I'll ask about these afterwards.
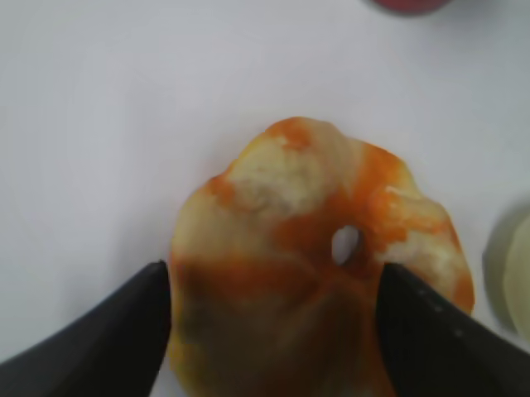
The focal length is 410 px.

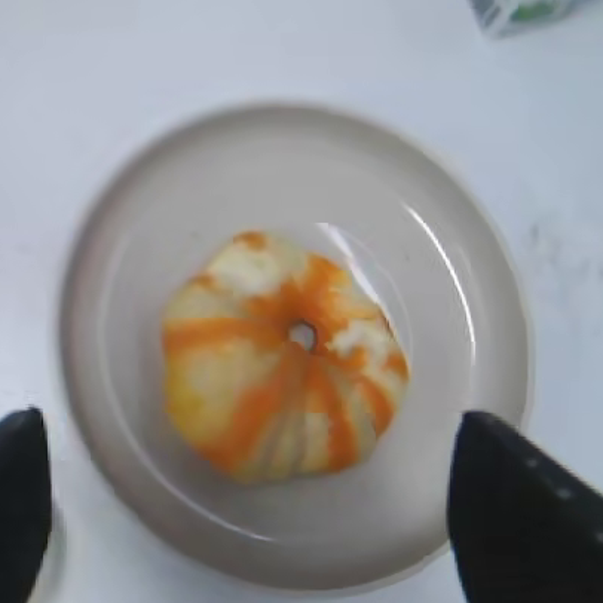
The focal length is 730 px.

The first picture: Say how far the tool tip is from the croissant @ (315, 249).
1.9 centimetres
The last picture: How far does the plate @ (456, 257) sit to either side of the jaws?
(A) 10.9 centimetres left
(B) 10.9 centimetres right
(B) 10.9 centimetres right
